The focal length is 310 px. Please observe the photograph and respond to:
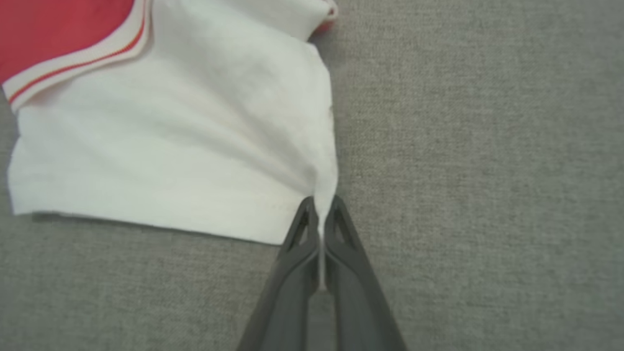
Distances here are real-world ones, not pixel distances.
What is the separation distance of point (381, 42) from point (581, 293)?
4.25 inches

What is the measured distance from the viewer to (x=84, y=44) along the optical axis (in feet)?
0.44

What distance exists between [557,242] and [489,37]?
0.08 meters

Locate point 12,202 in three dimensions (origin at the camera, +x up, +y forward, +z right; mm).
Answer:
(-11, 119, -121)

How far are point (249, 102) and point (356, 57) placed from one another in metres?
0.05

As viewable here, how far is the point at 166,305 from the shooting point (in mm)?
100

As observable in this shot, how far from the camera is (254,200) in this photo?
109 millimetres

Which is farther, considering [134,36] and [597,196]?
[134,36]

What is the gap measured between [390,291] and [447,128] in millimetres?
58

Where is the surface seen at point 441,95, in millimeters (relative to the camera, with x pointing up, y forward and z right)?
(29, 112, 47)

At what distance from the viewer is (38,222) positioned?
0.377ft

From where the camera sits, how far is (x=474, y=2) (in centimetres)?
12.7

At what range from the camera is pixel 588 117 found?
0.10 m

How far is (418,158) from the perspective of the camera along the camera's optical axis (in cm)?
10.5

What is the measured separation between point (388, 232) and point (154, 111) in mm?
98

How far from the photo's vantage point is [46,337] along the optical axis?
0.10 metres

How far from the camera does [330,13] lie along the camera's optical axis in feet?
0.40

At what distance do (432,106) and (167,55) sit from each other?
0.11 meters

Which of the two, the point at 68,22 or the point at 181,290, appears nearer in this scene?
the point at 181,290

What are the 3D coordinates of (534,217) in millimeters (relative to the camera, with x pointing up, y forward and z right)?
(-13, 94, 69)
